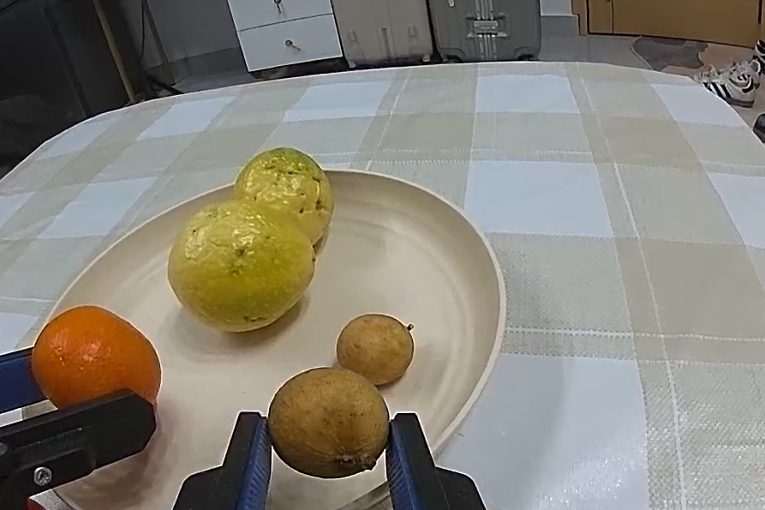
**If you convert top-origin pixel y to y-up coordinates using y' = height - y, which has the smaller y', the small brown round fruit at column 327, row 420 or the green-yellow fruit at column 242, row 265?**
the small brown round fruit

**If the gripper traveled in a straight line from the camera to each object, which trip would be longer, the green-yellow fruit at column 242, row 265 or the small brown round fruit at column 327, row 420?**
the green-yellow fruit

**After turning the picture upside down, would the green-yellow fruit at column 242, row 265 end up nearer the bottom edge than the small brown round fruit at column 327, row 420?**
yes

**If a list named the green-yellow fruit at column 242, row 265 as the compact one and the small brown round fruit at column 327, row 420 as the bulky one, would the list contain an error?**
yes

**Which would hide a smaller part of the camera image when carried close to the lens, the small brown round fruit at column 327, row 420 or the green-yellow fruit at column 242, row 265?**
the small brown round fruit

